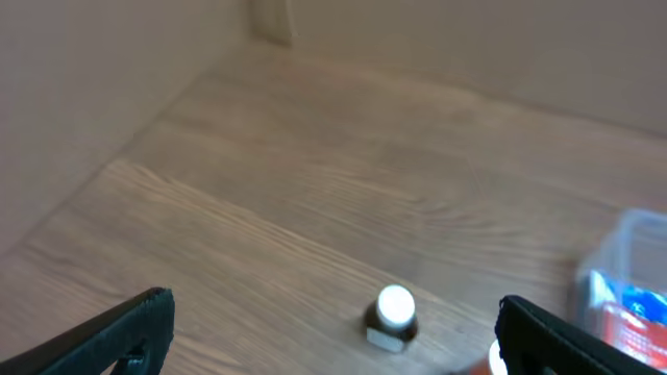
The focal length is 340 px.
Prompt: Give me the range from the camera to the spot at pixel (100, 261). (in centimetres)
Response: 43.7 cm.

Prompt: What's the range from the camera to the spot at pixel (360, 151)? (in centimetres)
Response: About 52.0 cm.

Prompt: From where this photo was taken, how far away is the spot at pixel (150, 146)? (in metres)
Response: Somewhere near 0.555 m.

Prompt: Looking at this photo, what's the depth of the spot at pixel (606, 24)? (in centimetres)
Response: About 44.3 cm.

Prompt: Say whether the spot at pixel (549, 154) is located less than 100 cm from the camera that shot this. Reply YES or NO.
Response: YES

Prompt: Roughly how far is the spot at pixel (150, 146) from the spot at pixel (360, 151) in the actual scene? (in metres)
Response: Looks like 0.344 m.

